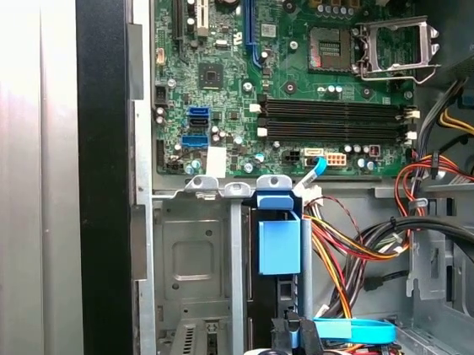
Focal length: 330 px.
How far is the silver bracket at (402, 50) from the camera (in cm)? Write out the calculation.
True span ≈ 6.5 cm
Opposite edges: (364, 50), (438, 50)
Apparent span = 438 - 364 = 74 px
Distance from the camera = focal length * true span / apparent span = 330 * 6.5 / 74 = 29.0 cm
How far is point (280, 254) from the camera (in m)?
0.162
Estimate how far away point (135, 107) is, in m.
0.140
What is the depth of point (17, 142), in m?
0.283
